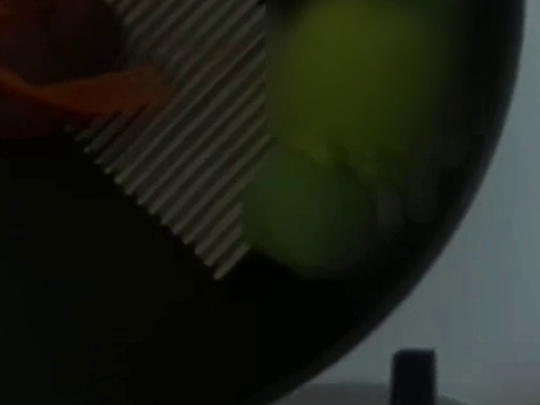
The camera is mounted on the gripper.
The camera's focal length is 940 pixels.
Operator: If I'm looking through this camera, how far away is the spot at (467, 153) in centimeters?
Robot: 16.9 cm
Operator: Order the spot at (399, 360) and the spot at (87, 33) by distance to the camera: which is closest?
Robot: the spot at (399, 360)
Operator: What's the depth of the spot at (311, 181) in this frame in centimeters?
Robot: 19.4 cm
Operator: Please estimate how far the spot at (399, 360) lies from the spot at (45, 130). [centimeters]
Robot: 11.2 cm
